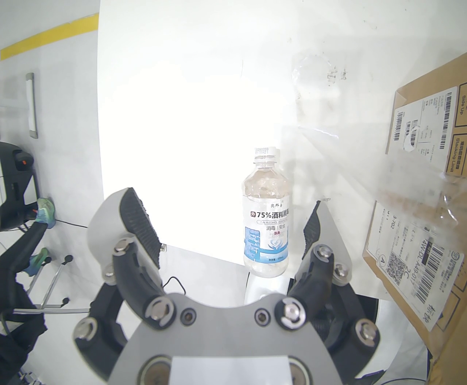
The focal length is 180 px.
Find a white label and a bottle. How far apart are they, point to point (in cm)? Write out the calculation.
White label: pixel (265, 216), depth ≈ 22.1 cm
Bottle: pixel (266, 189), depth ≈ 21.9 cm
Gap in the image plane ≈ 3.4 cm
Depth gap = 22.1 − 21.9 = 0.2 cm
Distance = √(gap in the image plane² + depth gap²) = √(3.4² + 0.2²) = 3.4 cm
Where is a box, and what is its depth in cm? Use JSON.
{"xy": [416, 261], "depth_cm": 15.2}
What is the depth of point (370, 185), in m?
0.233
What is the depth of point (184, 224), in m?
0.334
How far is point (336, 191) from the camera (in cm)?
24.8
